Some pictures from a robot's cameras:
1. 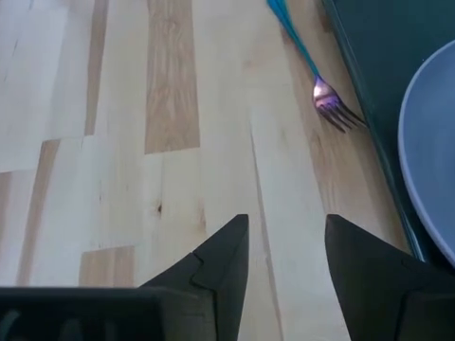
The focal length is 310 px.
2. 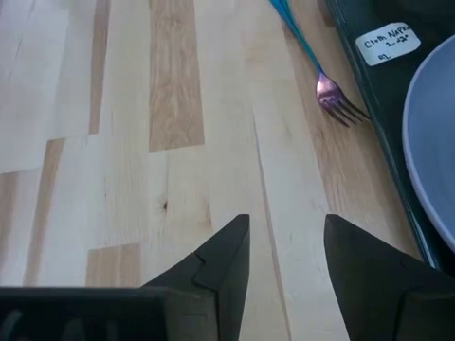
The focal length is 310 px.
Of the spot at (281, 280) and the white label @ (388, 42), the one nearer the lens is the spot at (281, 280).
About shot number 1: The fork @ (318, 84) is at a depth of 27 cm.
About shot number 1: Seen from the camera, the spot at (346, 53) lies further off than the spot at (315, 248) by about 6 cm.
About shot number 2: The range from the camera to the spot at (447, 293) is 5 cm.
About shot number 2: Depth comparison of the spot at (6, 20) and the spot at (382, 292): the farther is the spot at (6, 20).
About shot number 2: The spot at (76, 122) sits 29 cm from the camera.
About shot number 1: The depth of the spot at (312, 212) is 22 cm.
